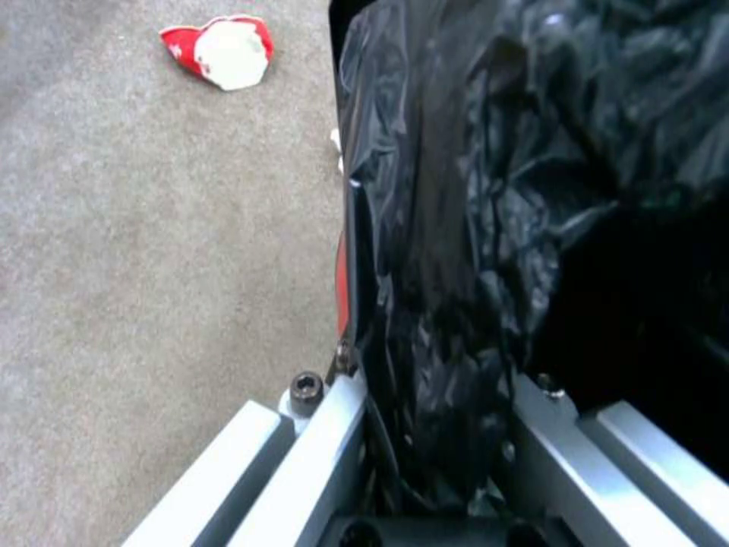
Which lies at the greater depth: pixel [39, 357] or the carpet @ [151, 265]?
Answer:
the carpet @ [151, 265]
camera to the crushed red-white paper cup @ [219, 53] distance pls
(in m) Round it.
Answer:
approximately 0.55 metres
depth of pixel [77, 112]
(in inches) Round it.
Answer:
approximately 19 inches
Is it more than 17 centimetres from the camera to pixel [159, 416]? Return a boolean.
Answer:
true
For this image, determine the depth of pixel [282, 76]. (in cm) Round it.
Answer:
approximately 62 centimetres
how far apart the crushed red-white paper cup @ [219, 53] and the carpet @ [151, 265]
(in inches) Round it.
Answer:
approximately 11 inches
